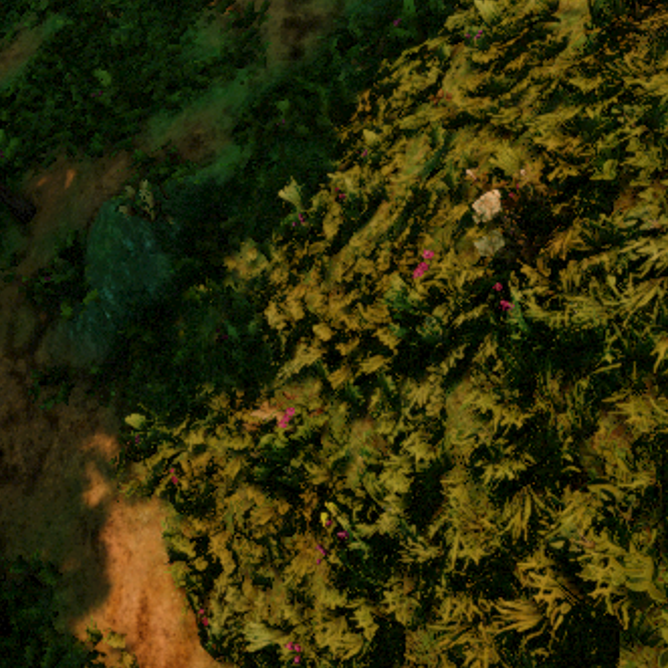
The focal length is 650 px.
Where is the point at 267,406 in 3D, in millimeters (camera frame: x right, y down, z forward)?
(-672, 676, 6190)

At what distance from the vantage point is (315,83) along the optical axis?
7.20 metres

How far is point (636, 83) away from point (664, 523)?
2417mm

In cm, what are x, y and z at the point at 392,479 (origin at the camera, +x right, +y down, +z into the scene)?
(36, 96, 454)

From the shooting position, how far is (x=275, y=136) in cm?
727

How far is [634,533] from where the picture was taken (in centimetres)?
296

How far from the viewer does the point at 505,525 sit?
12.1 ft

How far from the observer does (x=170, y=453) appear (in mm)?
6657

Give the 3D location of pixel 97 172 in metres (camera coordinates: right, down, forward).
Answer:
(-3.32, -2.26, 8.51)

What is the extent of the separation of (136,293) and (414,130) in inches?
140

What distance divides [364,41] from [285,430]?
4.33 m

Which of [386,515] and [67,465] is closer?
[386,515]

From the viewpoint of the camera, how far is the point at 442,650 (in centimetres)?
402

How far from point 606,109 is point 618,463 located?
2.16 m

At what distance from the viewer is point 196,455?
6552 millimetres

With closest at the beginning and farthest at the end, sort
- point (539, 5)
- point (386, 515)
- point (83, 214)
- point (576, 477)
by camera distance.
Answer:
point (576, 477) < point (386, 515) < point (539, 5) < point (83, 214)

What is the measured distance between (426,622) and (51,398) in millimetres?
5264

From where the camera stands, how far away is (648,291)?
10.8 ft

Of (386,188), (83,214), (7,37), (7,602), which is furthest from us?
(7,37)

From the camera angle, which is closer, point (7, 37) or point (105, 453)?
point (105, 453)

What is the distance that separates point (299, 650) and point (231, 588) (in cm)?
98

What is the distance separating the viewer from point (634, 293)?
11.1 feet

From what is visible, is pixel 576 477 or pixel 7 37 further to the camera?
pixel 7 37
